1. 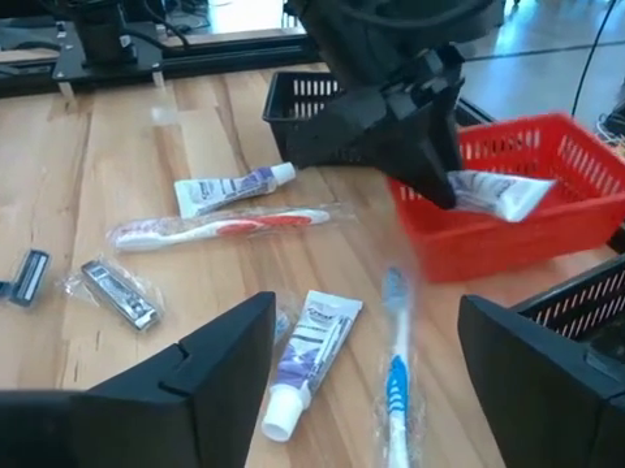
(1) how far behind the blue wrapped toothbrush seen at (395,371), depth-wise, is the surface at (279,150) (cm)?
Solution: 16.3 cm.
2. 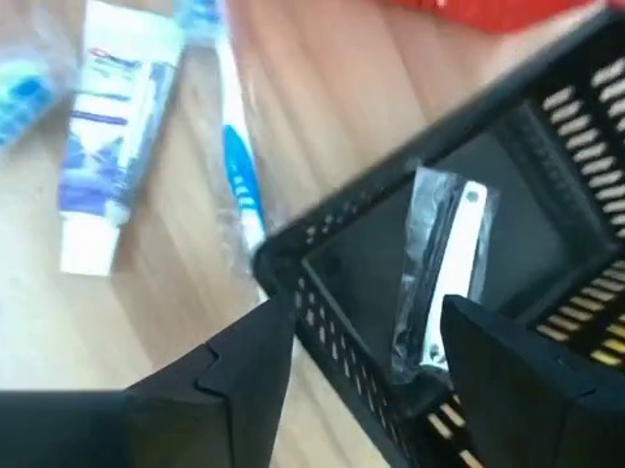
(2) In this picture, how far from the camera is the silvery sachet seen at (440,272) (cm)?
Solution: 17.0 cm.
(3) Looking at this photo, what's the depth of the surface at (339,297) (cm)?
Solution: 17.4 cm.
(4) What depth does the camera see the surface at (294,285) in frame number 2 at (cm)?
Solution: 13.5 cm.
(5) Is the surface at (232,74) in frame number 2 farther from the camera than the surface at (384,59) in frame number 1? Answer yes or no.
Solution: No.
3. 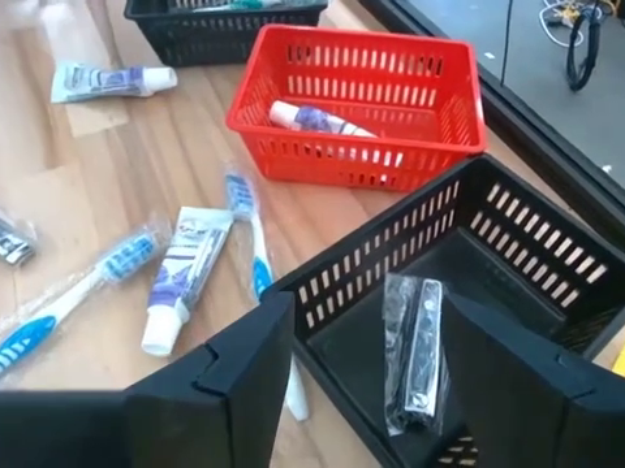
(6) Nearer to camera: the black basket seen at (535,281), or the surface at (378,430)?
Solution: The surface at (378,430).
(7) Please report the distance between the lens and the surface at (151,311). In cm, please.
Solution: 22.4 cm.
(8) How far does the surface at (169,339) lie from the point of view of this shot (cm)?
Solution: 21.7 cm.
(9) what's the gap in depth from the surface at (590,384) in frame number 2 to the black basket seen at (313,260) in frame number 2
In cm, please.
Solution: 11.3 cm.
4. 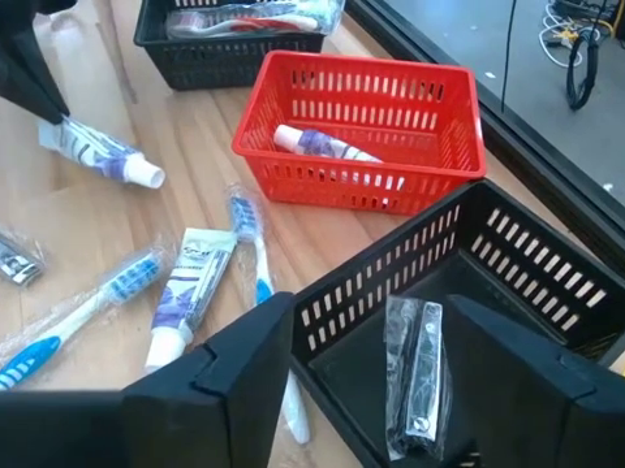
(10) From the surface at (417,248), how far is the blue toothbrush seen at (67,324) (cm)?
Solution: 20.1 cm.
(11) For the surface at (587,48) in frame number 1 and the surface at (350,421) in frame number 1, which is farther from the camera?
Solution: The surface at (587,48) in frame number 1.
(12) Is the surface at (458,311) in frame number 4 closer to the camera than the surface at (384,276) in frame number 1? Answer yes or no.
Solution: Yes.
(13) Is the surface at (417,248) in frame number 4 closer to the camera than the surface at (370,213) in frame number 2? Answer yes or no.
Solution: No.
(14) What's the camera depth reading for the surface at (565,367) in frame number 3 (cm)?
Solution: 6.5 cm.
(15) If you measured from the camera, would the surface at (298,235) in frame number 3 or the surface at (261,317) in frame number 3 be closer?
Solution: The surface at (261,317) in frame number 3.
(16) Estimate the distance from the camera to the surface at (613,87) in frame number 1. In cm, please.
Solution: 254.0 cm.
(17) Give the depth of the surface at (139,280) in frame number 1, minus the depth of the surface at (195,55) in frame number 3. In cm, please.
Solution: -6.6 cm.
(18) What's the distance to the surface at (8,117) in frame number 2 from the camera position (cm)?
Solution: 14.8 cm.
